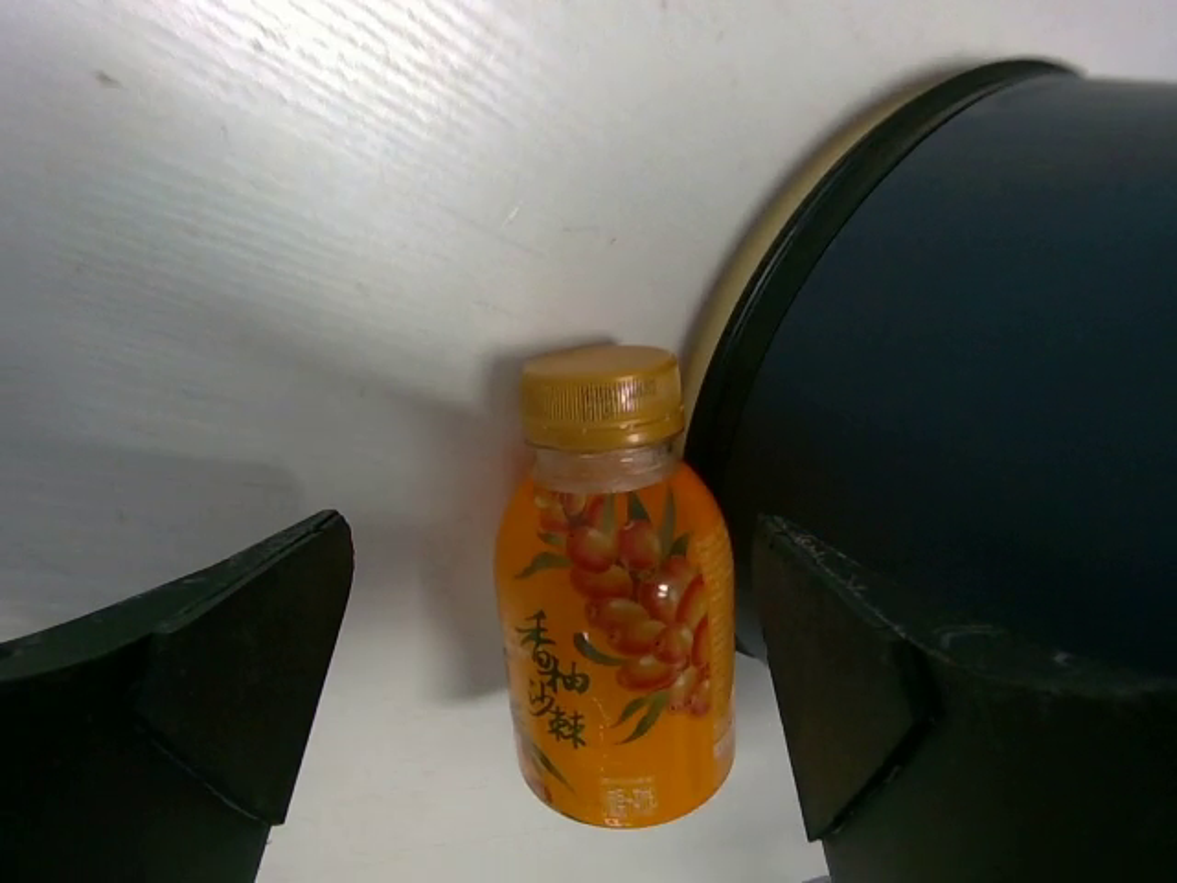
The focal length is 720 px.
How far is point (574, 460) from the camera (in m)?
0.167
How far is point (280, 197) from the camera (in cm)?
13.9
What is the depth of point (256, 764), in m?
0.106
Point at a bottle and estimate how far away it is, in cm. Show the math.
Location: (615, 550)
Endpoints: (497, 586), (732, 586)
Size in the image = 732 - 497 = 235 px
Real size ~ 5.8 cm
Depth = focal length * real size / size in the image = 720 * 5.8 / 235 = 17.8 cm
